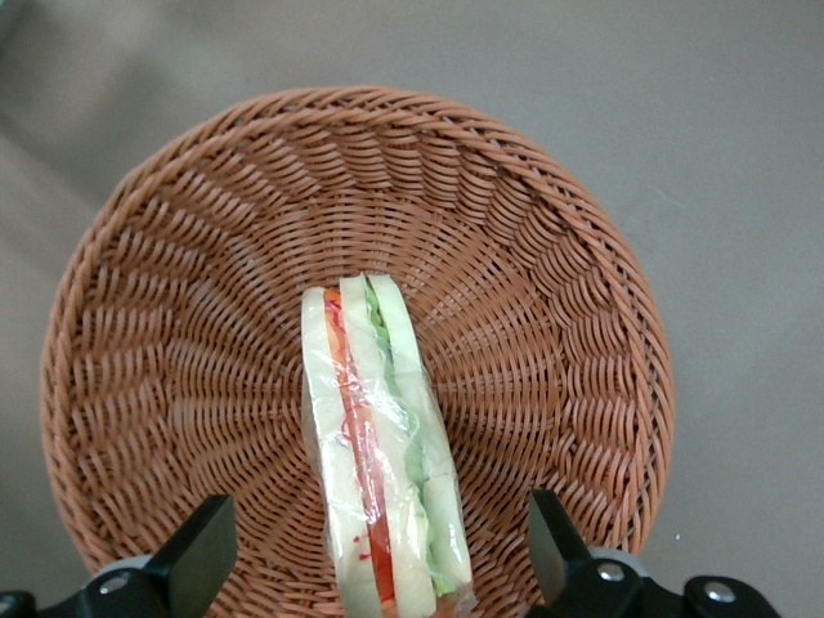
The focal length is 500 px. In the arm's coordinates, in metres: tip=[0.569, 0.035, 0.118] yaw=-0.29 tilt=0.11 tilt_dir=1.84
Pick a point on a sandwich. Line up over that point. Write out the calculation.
Sandwich: pixel (381, 449)
Where the gripper would land: (384, 457)
Offset right in the picture ≈ -0.002 m
Offset up in the picture ≈ 0.003 m
Picture right, in the arm's axes = (cos(yaw), sin(yaw)) = (cos(-0.29), sin(-0.29)) = (0.958, -0.286)
Picture up, in the arm's axes = (-sin(yaw), cos(yaw)) = (0.286, 0.958)
Move = offset right × picture right + offset up × picture up = -0.002 × (0.958, -0.286) + 0.003 × (0.286, 0.958) = (-0.001, 0.003) m
Goal = tip + move = (0.569, 0.035) + (-0.001, 0.003) = (0.568, 0.038) m
Distance to move = √((-0.001)² + 0.003²) = 0.003 m
Lined up before moving (within 0.02 m)? 0.003 < 0.02, so yes
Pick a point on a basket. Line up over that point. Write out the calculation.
Basket: pixel (168, 323)
Where the gripper would land: (384, 457)
Offset right in the picture ≈ -0.126 m
Offset up in the picture ≈ 0.043 m
Picture right, in the arm's axes = (cos(yaw), sin(yaw)) = (cos(-0.29), sin(-0.29)) = (0.958, -0.286)
Picture up, in the arm's axes = (-sin(yaw), cos(yaw)) = (0.286, 0.958)
Move = offset right × picture right + offset up × picture up = -0.126 × (0.958, -0.286) + 0.043 × (0.286, 0.958) = (-0.108, 0.077) m
Goal = tip + move = (0.569, 0.035) + (-0.108, 0.077) = (0.461, 0.112) m
Distance to move = √((-0.108)² + 0.077²) = 0.133 m
Lined up before moving (within 0.02 m)? 0.133 ≥ 0.02, so no
